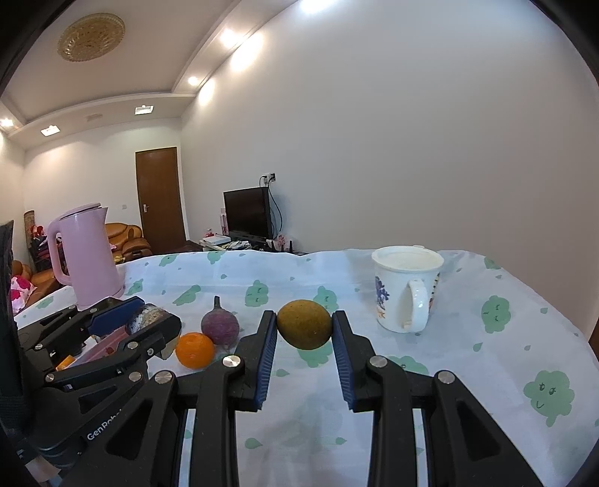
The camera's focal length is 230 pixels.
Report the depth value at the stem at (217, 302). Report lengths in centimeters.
28.5 cm
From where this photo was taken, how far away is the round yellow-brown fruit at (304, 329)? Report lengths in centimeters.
10.9 cm
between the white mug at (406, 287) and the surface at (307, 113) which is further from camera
the surface at (307, 113)
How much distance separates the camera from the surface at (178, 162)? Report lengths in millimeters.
3753 mm
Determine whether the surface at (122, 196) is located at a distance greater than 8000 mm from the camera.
no
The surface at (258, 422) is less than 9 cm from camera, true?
no
